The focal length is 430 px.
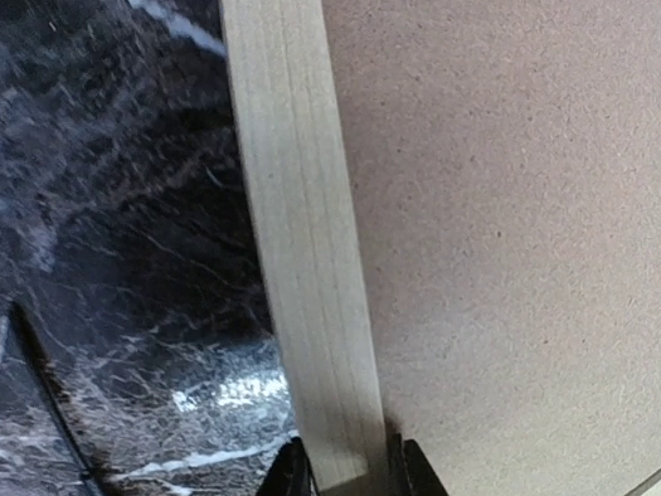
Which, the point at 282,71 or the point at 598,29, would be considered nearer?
the point at 282,71

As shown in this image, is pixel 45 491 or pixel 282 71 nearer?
pixel 282 71

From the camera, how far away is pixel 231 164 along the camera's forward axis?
0.129m

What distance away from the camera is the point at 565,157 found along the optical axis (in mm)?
133

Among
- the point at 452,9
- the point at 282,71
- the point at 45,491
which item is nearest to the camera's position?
the point at 282,71

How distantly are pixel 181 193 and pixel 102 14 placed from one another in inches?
2.62

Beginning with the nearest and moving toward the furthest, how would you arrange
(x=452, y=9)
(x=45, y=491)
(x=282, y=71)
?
(x=282, y=71), (x=452, y=9), (x=45, y=491)

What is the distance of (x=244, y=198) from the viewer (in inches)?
5.18

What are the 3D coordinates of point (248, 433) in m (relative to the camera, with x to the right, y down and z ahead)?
(-0.030, 0.068, 0.147)

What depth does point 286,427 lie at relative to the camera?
0.149m

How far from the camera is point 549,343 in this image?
0.461 feet

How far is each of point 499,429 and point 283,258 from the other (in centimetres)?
10.7

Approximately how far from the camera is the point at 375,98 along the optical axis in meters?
0.116

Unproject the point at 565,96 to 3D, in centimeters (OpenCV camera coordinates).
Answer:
(8.3, -5.3, 13.1)

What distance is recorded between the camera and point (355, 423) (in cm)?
10.0

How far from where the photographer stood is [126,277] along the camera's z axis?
0.130 m

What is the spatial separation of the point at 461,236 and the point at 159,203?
0.094 m

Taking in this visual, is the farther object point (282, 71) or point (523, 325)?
point (523, 325)

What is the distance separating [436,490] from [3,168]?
0.511 feet

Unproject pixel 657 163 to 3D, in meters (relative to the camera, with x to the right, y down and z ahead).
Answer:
(0.140, -0.035, 0.145)

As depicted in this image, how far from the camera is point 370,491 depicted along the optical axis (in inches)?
3.98

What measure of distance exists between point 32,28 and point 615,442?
0.296 meters

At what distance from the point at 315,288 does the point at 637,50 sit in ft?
0.543
